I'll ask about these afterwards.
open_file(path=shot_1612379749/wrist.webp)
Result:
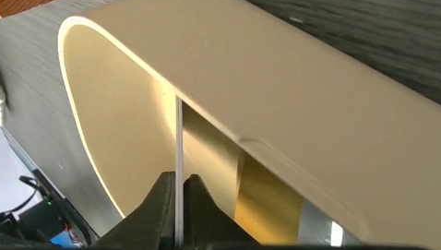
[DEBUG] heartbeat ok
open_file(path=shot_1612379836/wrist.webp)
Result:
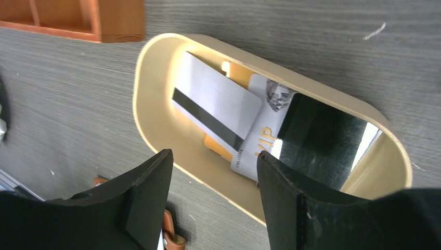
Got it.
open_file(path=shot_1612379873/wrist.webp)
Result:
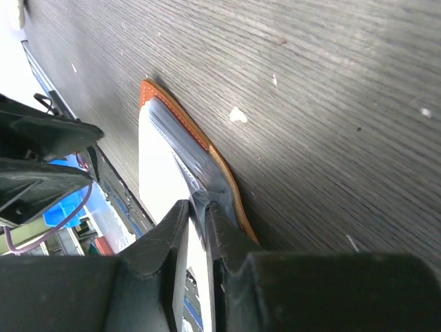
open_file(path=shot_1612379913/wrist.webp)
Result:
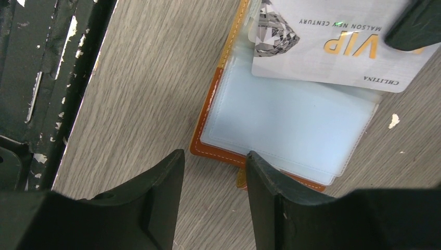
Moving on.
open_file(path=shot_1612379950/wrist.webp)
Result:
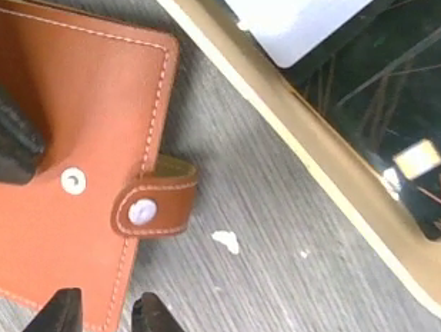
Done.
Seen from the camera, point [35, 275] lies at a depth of 8.2 inches.
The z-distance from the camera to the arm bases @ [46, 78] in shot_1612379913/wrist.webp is 5.5 inches.
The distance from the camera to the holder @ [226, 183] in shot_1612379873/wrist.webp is 5.6 inches.
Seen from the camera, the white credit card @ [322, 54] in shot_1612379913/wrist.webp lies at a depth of 4.8 inches.
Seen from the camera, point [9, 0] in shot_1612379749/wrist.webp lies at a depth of 5.6 inches.
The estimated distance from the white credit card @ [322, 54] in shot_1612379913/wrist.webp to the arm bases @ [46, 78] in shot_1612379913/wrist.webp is 6.6 inches.
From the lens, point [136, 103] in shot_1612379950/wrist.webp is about 7.5 inches away.
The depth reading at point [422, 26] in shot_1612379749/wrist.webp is 3.3 inches.
